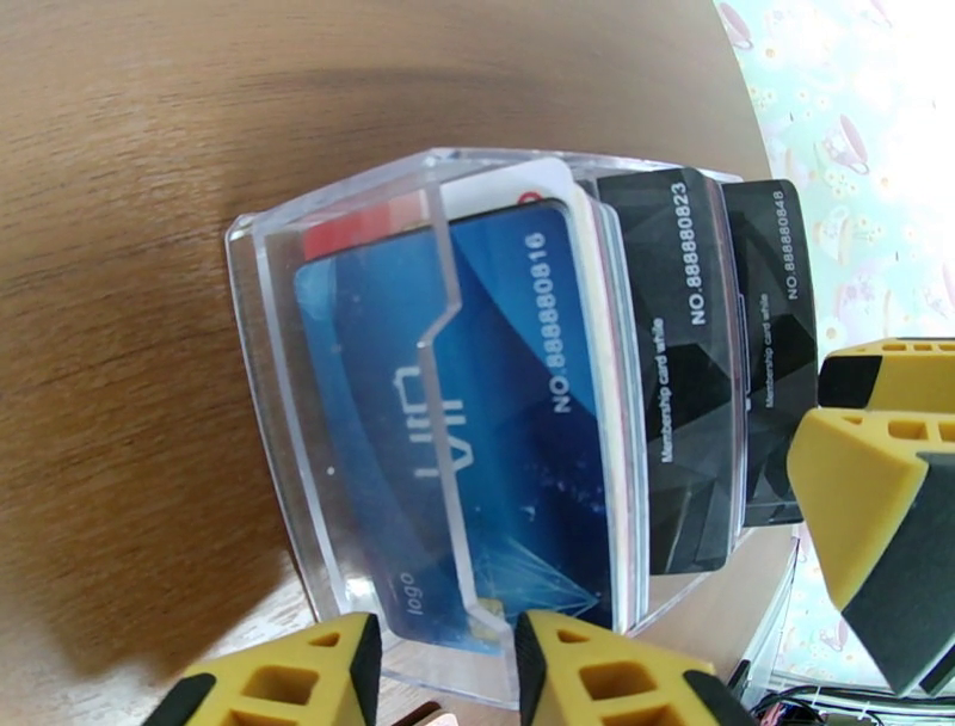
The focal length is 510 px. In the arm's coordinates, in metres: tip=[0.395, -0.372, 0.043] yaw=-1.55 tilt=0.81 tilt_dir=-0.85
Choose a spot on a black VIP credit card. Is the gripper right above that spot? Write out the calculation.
Black VIP credit card: at (770, 251)
Where the gripper would land: (467, 622)
Offset right in the picture ≈ 0.064 m
Offset up in the picture ≈ 0.079 m
Picture right, in the arm's axes = (cos(yaw), sin(yaw)) = (cos(-1.55), sin(-1.55)) = (0.021, -1.000)
Picture up, in the arm's axes = (-sin(yaw), cos(yaw)) = (1.000, 0.021)
Move = offset right × picture right + offset up × picture up = 0.064 × (0.021, -1.000) + 0.079 × (1.000, 0.021) = (0.080, -0.062) m
New position = tip + move = (0.395, -0.372) + (0.080, -0.062) = (0.475, -0.434) m
Distance to move = √(0.080² + (-0.062)²) = 0.101 m
Lined up (within 0.02 m)? 0.101 ≥ 0.02, so no
